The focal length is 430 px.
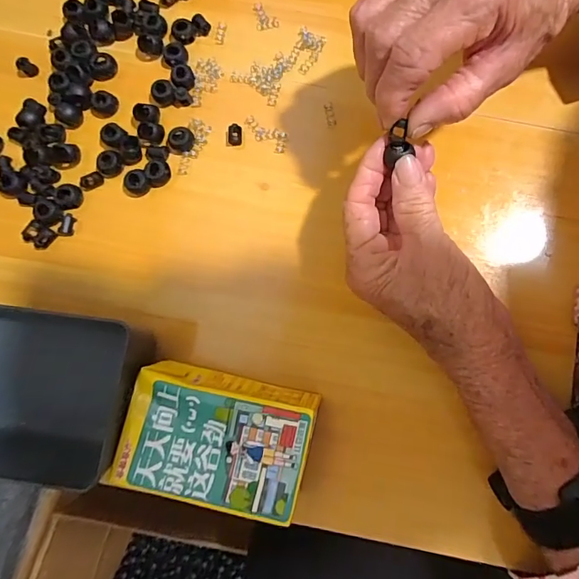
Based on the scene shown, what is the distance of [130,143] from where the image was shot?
0.325m

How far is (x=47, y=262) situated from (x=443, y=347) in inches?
10.91

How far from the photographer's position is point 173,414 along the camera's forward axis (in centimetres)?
27.8

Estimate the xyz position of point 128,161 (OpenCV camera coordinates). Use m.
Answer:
(-0.114, -0.096, 0.329)

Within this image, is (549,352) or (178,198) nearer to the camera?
(549,352)

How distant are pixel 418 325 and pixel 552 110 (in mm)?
210

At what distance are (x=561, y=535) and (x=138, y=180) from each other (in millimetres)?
333

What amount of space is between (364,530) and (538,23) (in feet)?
1.011

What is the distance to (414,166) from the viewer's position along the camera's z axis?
22.4cm

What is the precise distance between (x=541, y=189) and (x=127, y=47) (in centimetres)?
33.3

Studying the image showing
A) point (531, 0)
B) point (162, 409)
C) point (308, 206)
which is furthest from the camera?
point (308, 206)

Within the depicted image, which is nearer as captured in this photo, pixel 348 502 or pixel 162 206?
pixel 348 502

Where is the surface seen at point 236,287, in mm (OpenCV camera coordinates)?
(-34, -4, 315)

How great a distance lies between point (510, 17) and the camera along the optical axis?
0.173 meters

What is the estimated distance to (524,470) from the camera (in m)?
0.220

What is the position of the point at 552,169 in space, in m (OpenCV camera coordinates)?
(0.196, -0.089, 0.287)

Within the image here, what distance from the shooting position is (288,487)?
0.860 ft

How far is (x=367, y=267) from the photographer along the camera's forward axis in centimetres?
23.5

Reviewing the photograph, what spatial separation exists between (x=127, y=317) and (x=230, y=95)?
0.176m

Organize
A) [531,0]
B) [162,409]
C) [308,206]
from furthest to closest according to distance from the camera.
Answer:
[308,206]
[162,409]
[531,0]

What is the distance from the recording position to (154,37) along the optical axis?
321mm

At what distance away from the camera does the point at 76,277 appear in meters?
0.334
